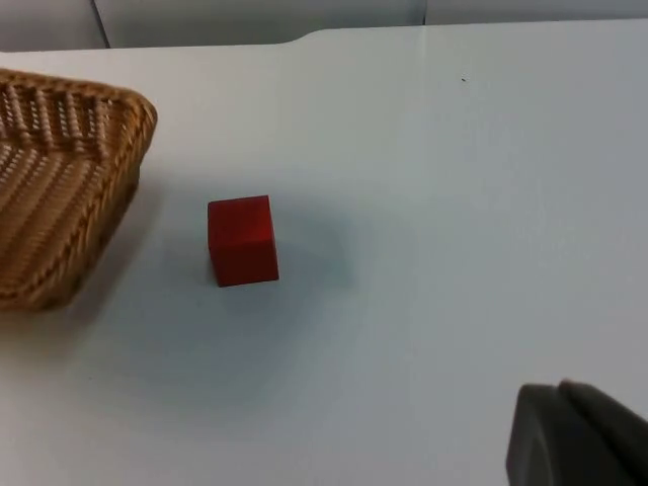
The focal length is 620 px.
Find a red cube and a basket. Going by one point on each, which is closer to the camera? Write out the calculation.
Red cube: pixel (242, 240), depth ≈ 46.0 cm
Basket: pixel (62, 181), depth ≈ 56.1 cm
Compare the depths: 46.0 < 56.1
Answer: red cube
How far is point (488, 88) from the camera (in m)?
0.66
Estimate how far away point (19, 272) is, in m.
0.49
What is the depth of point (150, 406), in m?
0.43
